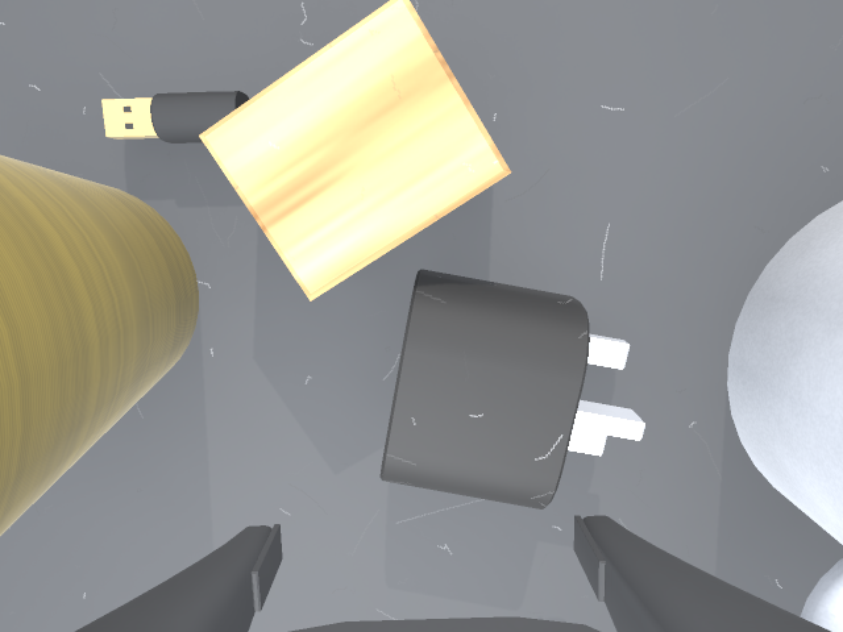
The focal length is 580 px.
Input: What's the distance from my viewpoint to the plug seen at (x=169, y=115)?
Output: about 0.125 meters
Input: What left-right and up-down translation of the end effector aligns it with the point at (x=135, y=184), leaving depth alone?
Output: left by 0.071 meters and up by 0.074 meters
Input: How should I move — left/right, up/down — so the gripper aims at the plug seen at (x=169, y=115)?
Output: left by 0.056 meters and up by 0.087 meters
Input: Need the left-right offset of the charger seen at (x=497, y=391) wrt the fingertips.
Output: right by 0.013 meters
